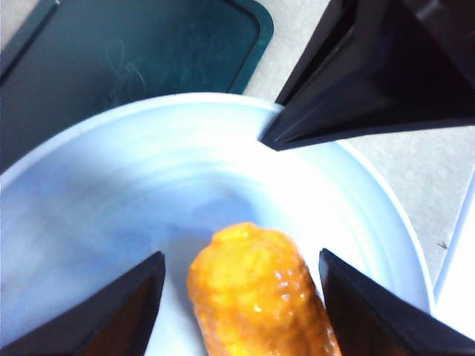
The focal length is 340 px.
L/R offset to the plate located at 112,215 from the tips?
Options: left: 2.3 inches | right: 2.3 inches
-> left: 2.3 inches
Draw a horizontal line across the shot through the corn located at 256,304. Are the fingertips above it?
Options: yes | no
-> yes
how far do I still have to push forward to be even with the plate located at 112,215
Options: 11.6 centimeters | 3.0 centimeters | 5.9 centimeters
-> 3.0 centimeters
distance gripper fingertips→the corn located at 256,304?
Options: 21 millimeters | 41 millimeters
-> 21 millimeters
